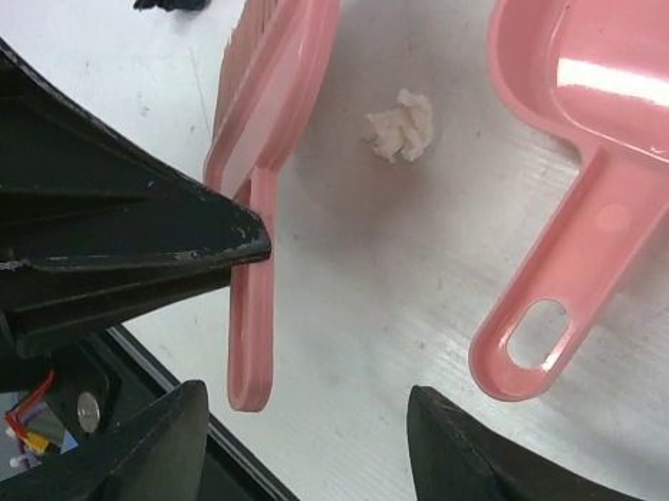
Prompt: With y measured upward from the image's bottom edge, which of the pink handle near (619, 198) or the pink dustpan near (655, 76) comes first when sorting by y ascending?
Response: the pink handle

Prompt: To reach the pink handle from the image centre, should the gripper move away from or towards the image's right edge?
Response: towards

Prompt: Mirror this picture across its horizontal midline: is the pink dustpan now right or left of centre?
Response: right

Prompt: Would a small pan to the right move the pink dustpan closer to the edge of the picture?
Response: no

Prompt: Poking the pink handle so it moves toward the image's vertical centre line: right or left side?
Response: right

